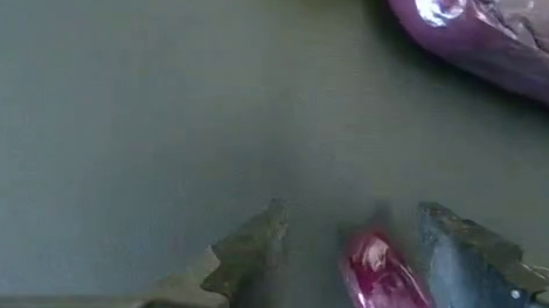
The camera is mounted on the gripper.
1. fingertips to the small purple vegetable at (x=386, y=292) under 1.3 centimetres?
No.
